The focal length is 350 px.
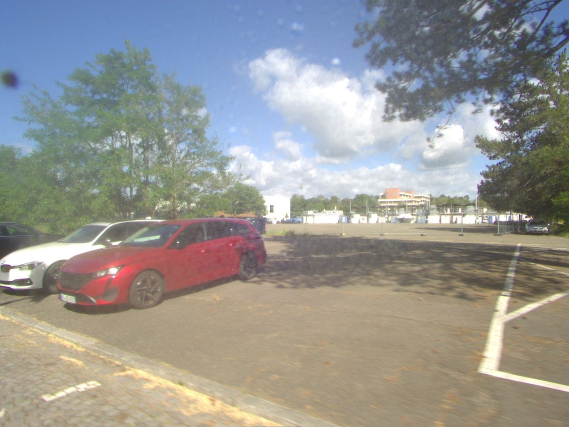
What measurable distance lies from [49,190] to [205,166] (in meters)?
10.2

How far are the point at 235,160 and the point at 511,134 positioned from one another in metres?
36.0

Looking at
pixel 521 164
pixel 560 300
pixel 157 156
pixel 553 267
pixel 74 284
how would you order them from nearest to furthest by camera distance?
pixel 74 284, pixel 560 300, pixel 553 267, pixel 157 156, pixel 521 164

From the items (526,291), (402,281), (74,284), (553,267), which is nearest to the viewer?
(74,284)

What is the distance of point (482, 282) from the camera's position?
7604mm

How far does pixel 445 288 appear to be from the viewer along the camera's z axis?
279 inches

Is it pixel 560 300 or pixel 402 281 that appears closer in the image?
pixel 560 300

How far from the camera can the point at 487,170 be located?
3836 cm

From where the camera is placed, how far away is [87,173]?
56.8 feet

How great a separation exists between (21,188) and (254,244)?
12414 mm

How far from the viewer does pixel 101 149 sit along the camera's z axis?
18.5m

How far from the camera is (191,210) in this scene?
23.1 meters

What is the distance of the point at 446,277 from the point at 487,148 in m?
38.5

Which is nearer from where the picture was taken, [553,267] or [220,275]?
[220,275]

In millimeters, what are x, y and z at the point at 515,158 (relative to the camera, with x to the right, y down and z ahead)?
(23414, -5404, 36442)

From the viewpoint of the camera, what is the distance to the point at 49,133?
53.2 ft

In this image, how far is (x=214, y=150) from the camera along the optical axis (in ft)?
77.4

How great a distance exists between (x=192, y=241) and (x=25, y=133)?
13797 millimetres

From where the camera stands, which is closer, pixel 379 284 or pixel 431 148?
pixel 379 284

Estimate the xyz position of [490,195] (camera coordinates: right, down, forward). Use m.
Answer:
(24.80, -2.05, 42.99)

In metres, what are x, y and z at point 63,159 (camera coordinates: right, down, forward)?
(-9.24, -2.15, 14.35)

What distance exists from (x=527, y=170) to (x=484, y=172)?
4286 millimetres

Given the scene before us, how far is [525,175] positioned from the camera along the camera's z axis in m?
37.7
